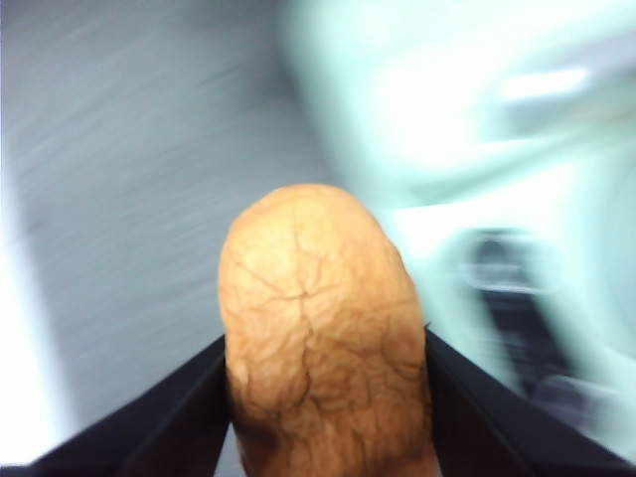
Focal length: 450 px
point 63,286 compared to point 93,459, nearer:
point 93,459
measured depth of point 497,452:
74 millimetres
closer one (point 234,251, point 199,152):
point 234,251
